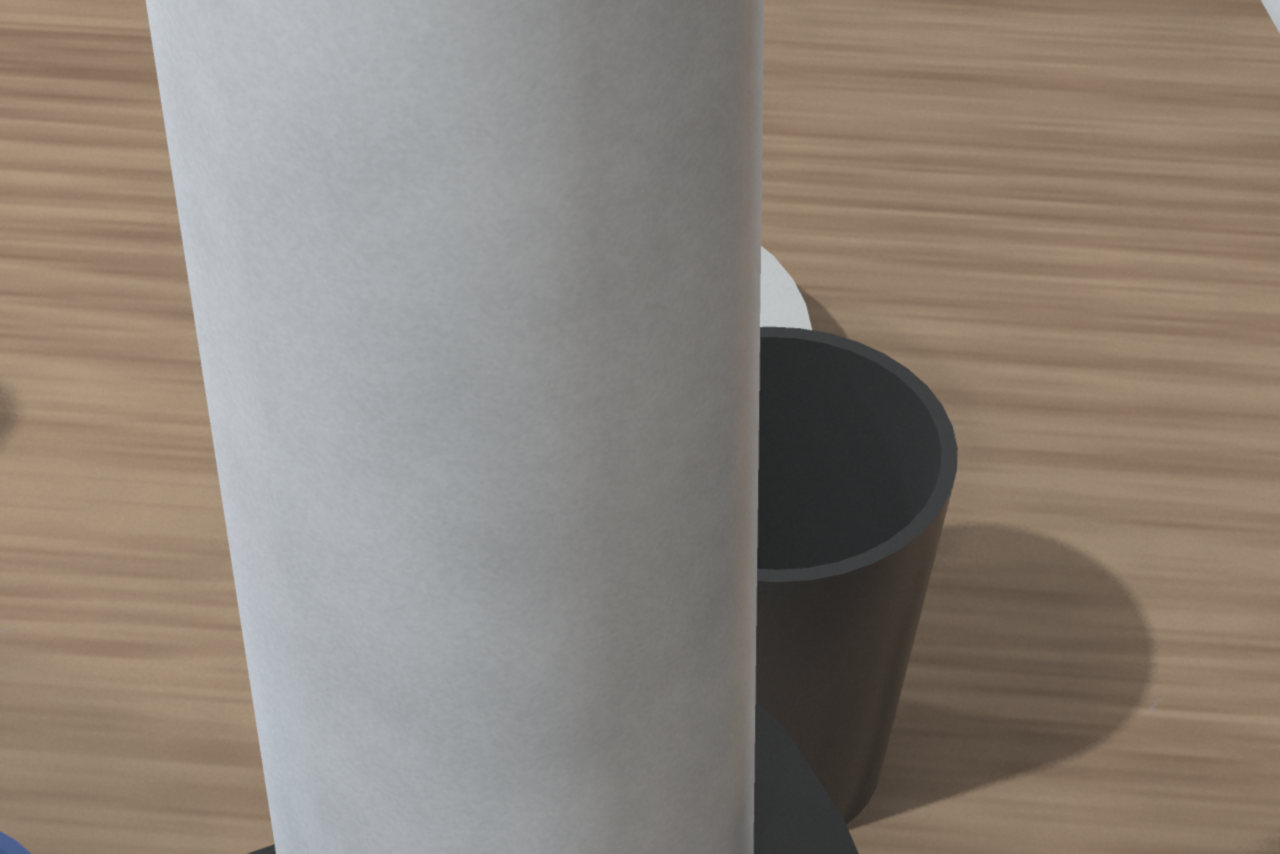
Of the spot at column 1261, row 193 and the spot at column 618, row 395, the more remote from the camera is the spot at column 1261, row 193.
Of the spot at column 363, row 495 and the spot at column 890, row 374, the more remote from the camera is the spot at column 890, row 374.
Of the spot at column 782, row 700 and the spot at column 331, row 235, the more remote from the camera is the spot at column 782, row 700.
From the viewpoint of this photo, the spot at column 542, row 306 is 307 mm away.
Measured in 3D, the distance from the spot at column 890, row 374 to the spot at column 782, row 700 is 65 mm.
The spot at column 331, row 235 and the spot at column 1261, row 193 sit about 487 mm from each other.
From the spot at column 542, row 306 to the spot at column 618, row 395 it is 17 mm.
